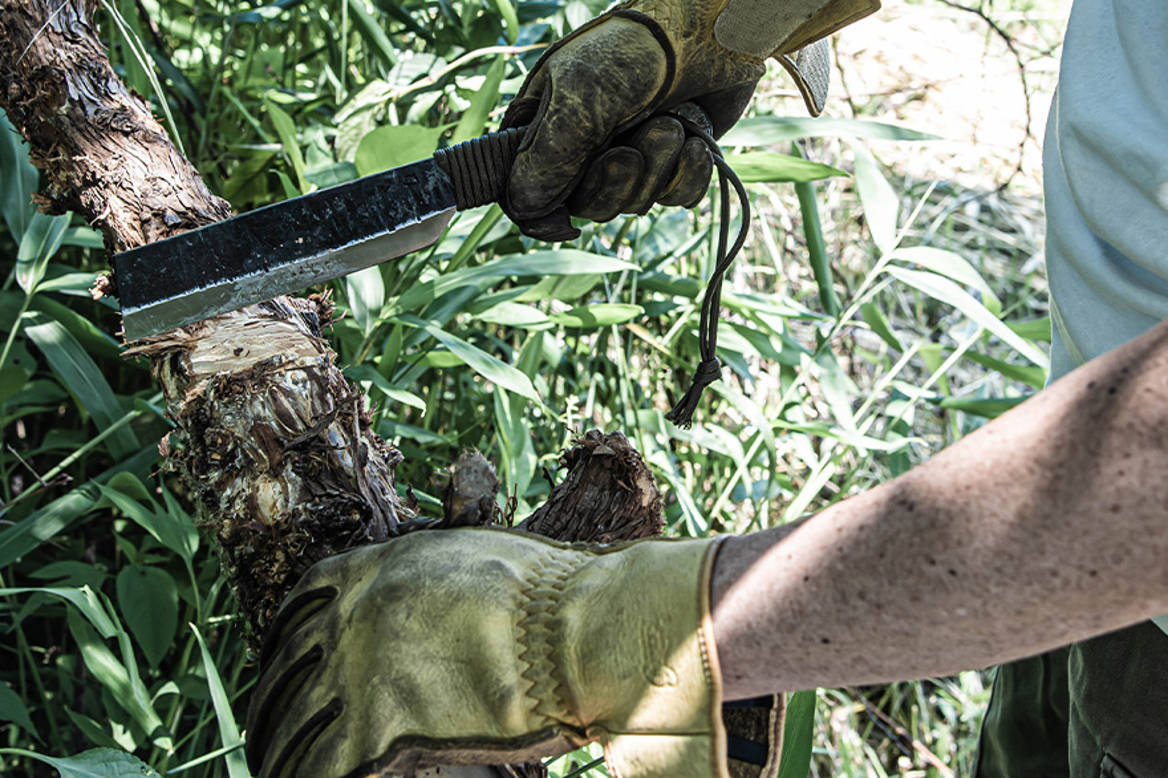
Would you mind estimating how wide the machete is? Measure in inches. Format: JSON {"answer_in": 1.8}
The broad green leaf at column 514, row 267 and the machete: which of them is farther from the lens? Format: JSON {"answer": "broad green leaf"}
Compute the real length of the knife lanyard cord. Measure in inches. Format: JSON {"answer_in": 6.4}
